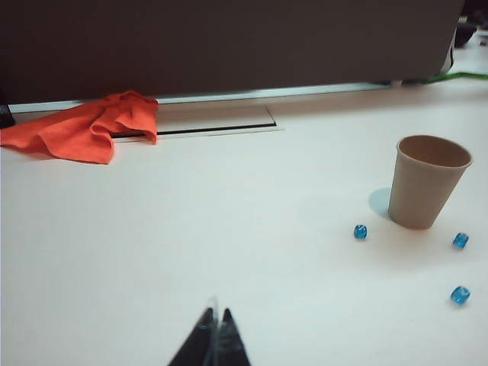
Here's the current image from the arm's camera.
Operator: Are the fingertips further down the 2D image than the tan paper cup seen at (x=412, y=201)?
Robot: yes
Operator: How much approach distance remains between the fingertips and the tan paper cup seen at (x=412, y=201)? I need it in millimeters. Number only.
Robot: 270
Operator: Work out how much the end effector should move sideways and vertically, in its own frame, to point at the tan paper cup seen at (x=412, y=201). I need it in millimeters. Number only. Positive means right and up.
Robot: +189, -128
